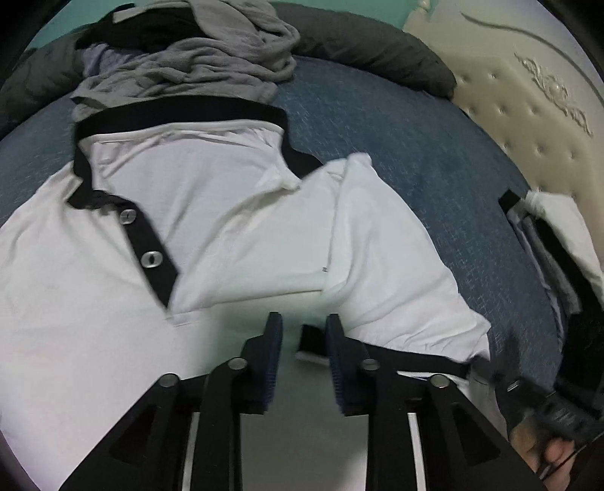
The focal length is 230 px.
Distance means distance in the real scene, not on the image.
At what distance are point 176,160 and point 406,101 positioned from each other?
61.8cm

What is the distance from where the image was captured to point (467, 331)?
0.157 m

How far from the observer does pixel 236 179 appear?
18.2cm

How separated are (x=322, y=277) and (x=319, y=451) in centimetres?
11.8

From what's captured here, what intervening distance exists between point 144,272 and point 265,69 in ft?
1.287

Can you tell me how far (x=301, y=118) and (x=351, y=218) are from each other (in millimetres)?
208

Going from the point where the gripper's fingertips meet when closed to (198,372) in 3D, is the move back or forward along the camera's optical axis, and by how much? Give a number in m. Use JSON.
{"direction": "back", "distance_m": 0.022}

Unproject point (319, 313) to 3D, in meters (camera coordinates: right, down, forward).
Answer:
(0.010, 0.037, 0.146)

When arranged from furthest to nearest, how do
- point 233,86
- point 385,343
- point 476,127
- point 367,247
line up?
1. point 476,127
2. point 233,86
3. point 367,247
4. point 385,343

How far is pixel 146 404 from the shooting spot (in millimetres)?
51

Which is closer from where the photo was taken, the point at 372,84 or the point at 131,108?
the point at 131,108

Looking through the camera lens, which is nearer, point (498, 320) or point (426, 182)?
point (498, 320)

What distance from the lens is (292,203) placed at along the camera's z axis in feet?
0.592

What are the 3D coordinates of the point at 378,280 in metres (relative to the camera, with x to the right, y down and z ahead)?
(0.055, 0.018, 0.163)

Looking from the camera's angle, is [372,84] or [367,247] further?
[372,84]

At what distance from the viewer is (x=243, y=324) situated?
130 mm

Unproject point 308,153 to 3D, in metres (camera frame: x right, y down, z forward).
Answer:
(0.006, -0.120, 0.256)

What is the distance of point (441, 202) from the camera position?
0.930 feet

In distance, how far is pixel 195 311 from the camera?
4.84 inches

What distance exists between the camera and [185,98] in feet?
0.557

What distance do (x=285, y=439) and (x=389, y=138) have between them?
1.352 feet

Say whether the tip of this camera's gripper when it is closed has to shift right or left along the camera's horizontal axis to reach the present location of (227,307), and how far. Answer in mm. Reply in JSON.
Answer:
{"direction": "left", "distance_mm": 45}

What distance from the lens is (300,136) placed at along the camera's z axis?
0.271 m

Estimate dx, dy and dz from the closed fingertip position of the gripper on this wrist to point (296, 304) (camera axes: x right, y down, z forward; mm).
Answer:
(-4, -4, 15)

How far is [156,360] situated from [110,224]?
0.353 feet

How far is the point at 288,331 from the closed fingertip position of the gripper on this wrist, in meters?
0.016

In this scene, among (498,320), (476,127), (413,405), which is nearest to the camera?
(413,405)
